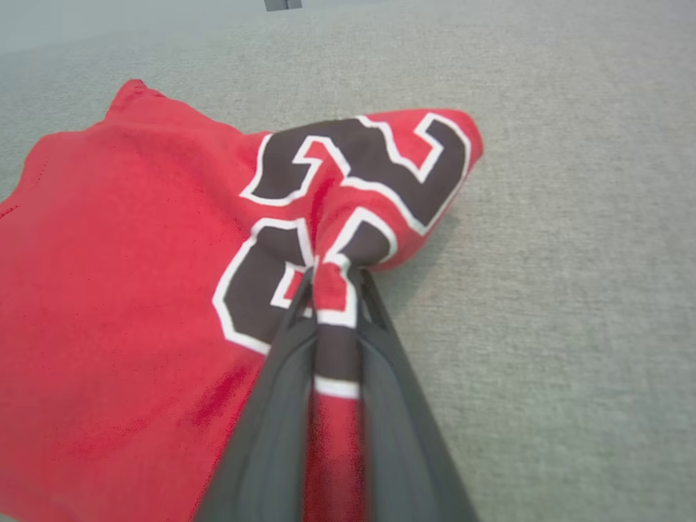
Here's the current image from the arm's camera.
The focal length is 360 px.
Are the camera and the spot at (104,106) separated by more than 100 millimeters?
Yes.
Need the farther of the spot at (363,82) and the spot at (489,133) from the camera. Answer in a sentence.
That would be the spot at (363,82).
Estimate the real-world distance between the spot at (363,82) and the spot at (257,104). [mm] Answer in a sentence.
It's about 64 millimeters.
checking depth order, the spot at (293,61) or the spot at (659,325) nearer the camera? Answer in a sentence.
The spot at (659,325) is the nearer one.
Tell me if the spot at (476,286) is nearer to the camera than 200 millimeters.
Yes.
